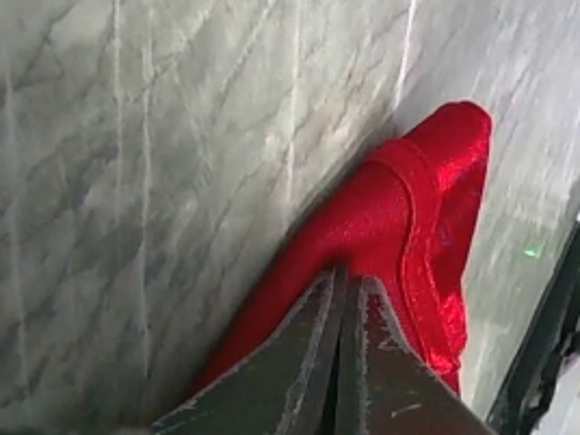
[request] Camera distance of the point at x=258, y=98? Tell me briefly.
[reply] Somewhere near 117 mm.
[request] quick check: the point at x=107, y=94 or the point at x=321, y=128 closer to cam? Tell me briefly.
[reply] The closer one is the point at x=107, y=94.
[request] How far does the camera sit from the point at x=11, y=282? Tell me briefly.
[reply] The depth is 87 mm.
